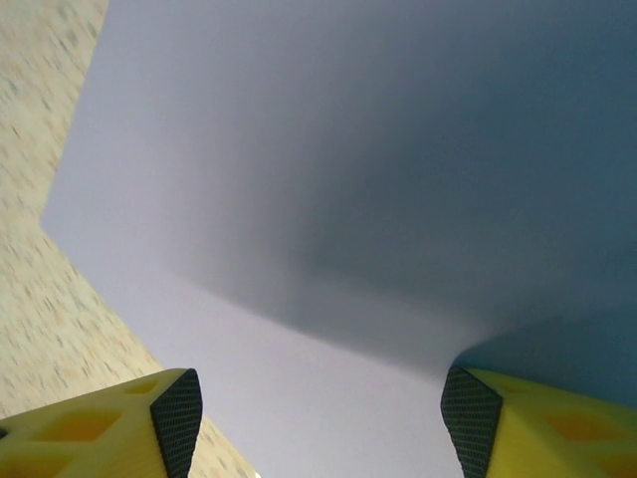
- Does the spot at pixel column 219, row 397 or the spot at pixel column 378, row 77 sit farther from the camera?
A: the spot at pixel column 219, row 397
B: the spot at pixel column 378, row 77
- A: the spot at pixel column 219, row 397
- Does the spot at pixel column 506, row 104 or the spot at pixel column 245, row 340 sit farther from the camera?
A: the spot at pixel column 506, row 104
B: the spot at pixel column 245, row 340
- B: the spot at pixel column 245, row 340
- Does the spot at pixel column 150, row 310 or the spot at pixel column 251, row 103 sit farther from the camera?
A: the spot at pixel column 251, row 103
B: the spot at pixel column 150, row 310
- B: the spot at pixel column 150, row 310
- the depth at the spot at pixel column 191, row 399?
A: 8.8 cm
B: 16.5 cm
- A: 8.8 cm
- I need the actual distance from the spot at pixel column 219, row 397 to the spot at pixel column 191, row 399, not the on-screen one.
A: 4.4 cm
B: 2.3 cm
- A: 4.4 cm
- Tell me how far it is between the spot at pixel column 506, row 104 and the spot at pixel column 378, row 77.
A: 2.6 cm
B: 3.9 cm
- A: 2.6 cm
